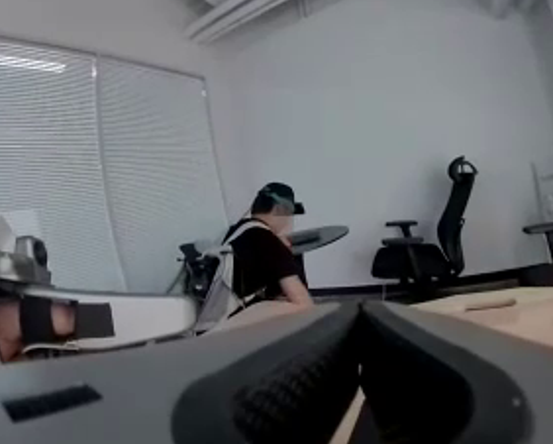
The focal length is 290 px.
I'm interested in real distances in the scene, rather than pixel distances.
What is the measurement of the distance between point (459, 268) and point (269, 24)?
252.6cm

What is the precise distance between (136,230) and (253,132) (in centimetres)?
125.7

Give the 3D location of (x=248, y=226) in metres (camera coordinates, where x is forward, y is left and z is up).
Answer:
(1.254, 0.116, -0.021)

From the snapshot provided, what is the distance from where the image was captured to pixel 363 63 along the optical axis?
1.942 m

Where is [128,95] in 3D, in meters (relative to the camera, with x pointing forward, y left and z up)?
(2.078, 1.145, 0.879)

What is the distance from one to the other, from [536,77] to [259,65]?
2259 millimetres

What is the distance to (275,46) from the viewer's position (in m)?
2.351

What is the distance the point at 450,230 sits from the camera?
152.0cm

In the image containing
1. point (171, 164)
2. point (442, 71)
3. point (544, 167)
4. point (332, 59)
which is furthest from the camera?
point (171, 164)

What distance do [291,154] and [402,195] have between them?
3.241 ft

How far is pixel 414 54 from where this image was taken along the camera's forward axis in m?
1.708

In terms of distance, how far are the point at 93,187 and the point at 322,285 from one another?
1.823m

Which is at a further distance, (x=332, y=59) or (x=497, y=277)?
(x=332, y=59)

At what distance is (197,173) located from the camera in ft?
8.347

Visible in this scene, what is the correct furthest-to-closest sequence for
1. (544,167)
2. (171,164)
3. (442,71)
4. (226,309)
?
(171,164), (442,71), (544,167), (226,309)

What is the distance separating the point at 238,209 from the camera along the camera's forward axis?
9.215 ft

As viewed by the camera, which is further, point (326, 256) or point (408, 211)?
point (326, 256)

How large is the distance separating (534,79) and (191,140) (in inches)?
105.10

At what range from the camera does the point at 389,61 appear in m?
1.828

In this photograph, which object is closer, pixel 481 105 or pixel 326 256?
pixel 481 105

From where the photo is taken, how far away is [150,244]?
2206 mm

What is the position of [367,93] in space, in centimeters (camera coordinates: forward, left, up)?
(197.3, -65.0, 94.7)

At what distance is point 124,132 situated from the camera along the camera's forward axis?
6.781 ft
